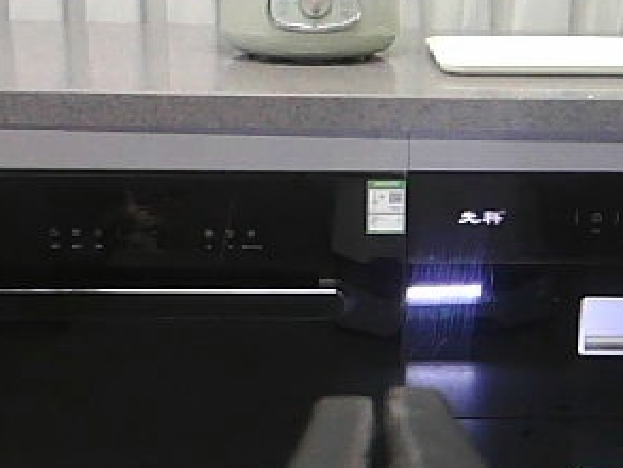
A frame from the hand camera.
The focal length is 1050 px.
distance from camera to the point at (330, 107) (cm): 117
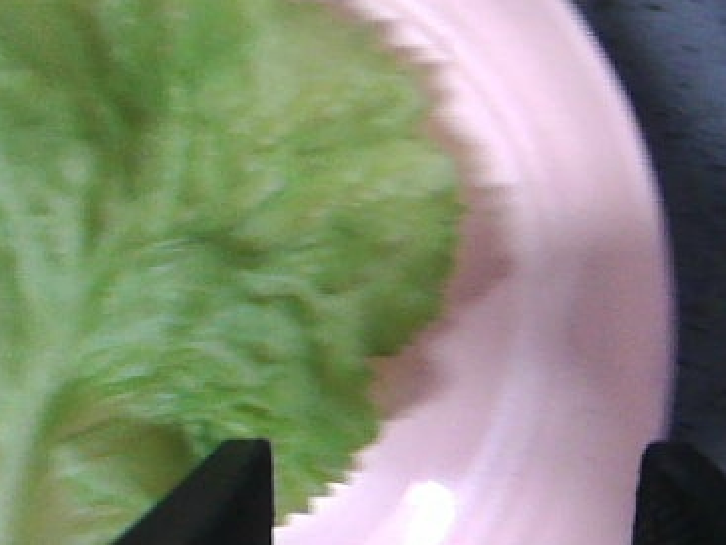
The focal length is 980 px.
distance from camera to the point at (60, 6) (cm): 20
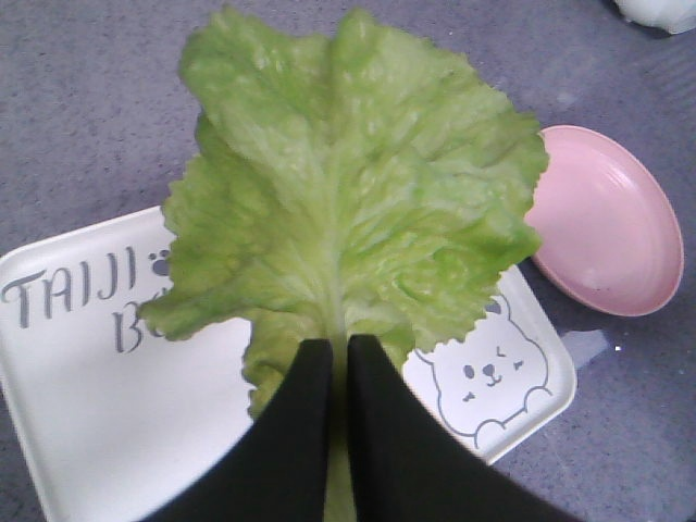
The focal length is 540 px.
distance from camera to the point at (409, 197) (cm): 15
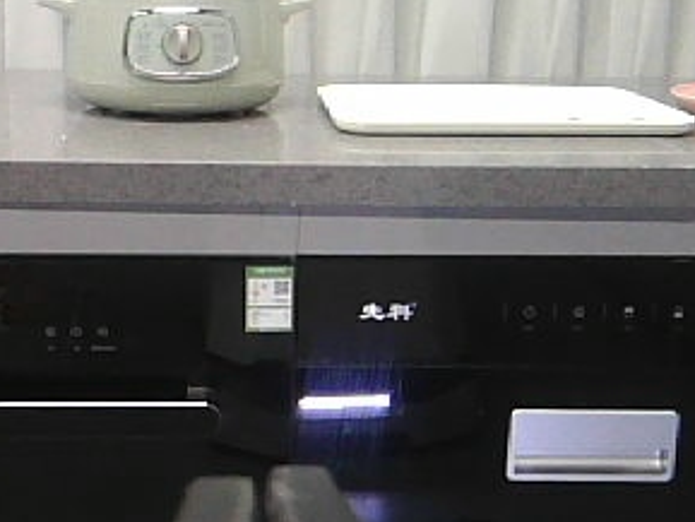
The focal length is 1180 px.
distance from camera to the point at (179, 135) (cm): 113
